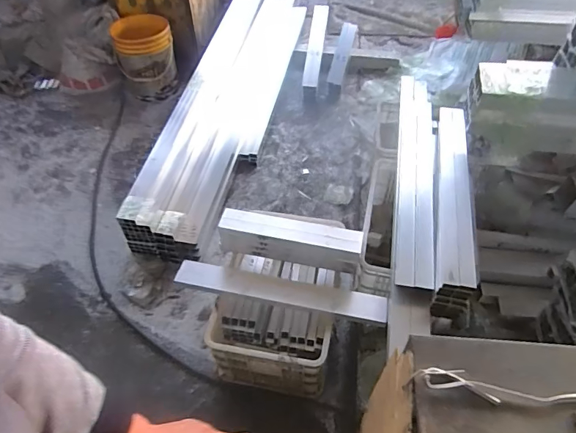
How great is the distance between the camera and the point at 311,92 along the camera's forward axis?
2.217 m

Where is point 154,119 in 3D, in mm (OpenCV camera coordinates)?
(-685, -497, 2216)

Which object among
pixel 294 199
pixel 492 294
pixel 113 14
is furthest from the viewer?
pixel 113 14

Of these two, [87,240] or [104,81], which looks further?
[104,81]

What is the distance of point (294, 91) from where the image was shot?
2.260m

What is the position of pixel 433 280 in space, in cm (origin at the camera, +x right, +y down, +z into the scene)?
(36.9, 16.3, 109.9)

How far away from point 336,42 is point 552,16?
122.1cm

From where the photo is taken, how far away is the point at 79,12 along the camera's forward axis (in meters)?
2.476

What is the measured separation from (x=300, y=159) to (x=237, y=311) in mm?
945

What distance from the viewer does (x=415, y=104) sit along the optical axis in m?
1.702

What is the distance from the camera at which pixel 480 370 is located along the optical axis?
1.987ft

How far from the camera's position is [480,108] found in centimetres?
125.1

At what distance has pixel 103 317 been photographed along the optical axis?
1514 millimetres

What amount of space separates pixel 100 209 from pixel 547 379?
1.682 m

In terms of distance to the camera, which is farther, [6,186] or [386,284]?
[6,186]

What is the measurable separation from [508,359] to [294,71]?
1.994 meters

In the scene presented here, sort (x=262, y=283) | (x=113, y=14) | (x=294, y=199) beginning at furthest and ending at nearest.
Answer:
(x=113, y=14)
(x=294, y=199)
(x=262, y=283)

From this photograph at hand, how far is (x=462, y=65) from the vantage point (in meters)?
2.245

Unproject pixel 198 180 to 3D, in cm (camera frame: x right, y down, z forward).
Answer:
(-36.8, -14.7, 179.0)

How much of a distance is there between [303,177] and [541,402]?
1.456 m

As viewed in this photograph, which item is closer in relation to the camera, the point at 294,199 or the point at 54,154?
the point at 294,199

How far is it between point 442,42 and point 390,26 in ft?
1.360

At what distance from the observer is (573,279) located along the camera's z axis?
1.089m
